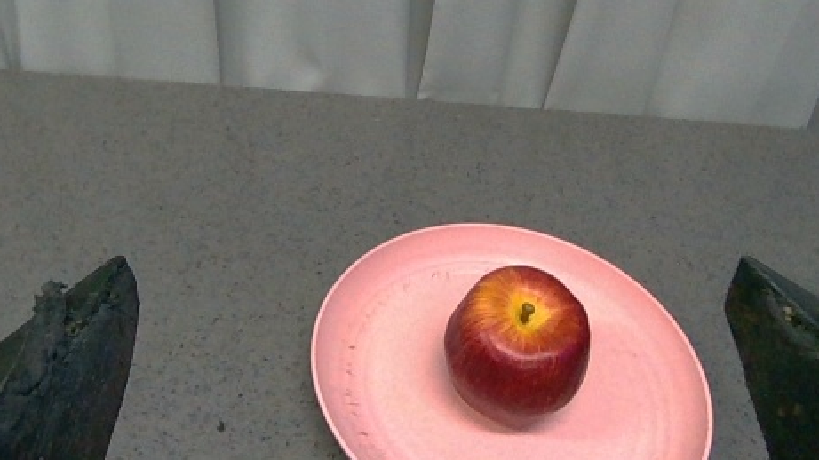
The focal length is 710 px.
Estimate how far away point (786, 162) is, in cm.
66.3
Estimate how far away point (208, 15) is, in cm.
69.7
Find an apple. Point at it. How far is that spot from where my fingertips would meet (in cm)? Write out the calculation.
Where the fingertips would meet: pixel (431, 280), depth ≈ 10.2 cm
Apple: pixel (516, 336), depth ≈ 36.9 cm
Ahead = object depth − fingertip depth = 36.9 − 10.2 = 26.7 cm
Right of the fingertips ≈ 7.1 cm
Down from the fingertips ≈ 7.8 cm
Distance = √(ahead² + right² + down²) = √(26.7² + 7.1² + 7.8²) = 28.7 cm
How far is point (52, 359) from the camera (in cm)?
7.6
